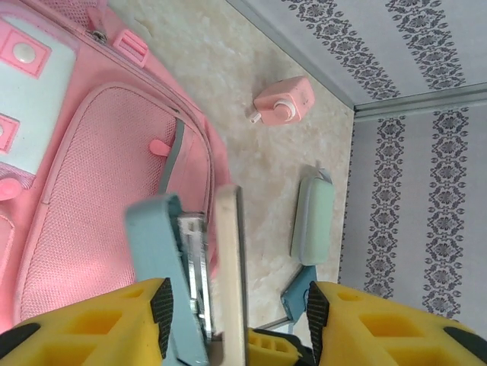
Operator: Looking at this photo directly, which side of the picture is the teal book seen at (163, 252) on, left or right?
Robot: left
Operator: Would nudging the camera leftward bring the teal book seen at (163, 252) closer to the middle of the view?
Robot: yes
